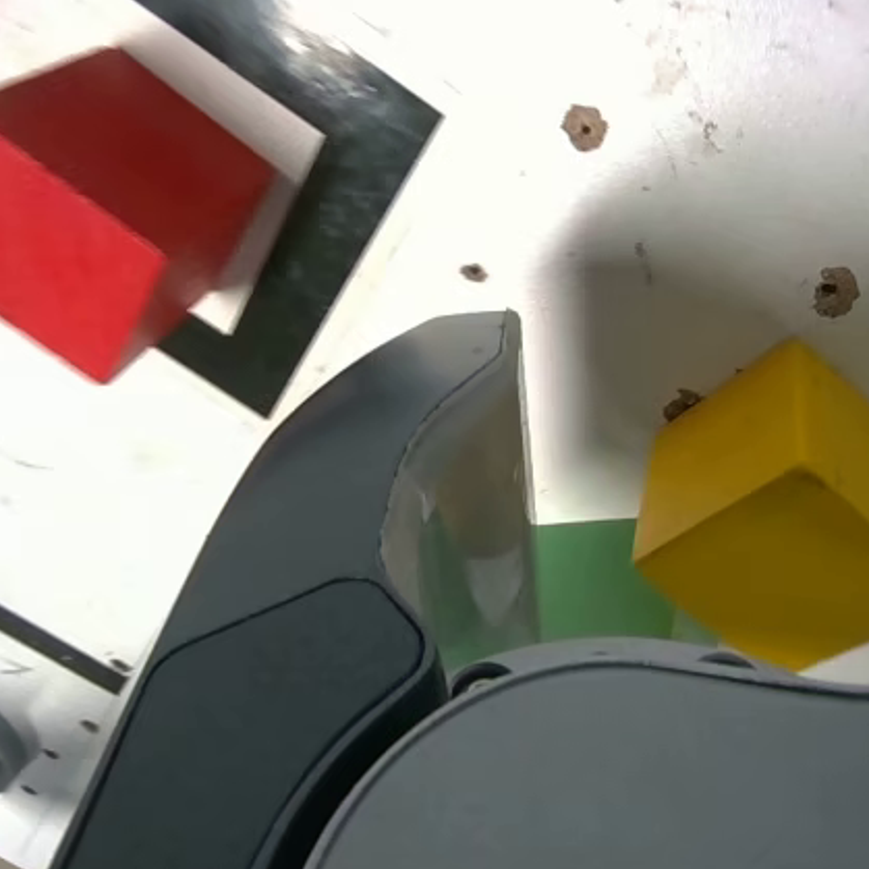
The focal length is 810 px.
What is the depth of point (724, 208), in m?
0.147
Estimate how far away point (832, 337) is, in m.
0.156
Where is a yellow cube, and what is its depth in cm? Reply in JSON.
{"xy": [789, 517], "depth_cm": 13.0}
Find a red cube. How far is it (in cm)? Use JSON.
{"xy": [96, 202], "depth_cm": 13.3}
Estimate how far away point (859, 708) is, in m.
0.056
